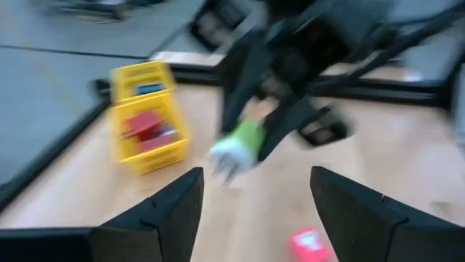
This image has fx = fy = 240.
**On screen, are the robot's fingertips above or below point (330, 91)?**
below

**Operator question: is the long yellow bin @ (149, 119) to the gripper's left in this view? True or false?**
true

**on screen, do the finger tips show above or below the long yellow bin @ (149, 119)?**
below

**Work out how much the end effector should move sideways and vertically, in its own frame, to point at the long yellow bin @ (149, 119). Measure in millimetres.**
162 mm left / 64 mm down

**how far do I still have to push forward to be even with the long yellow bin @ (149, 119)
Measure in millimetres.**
302 mm

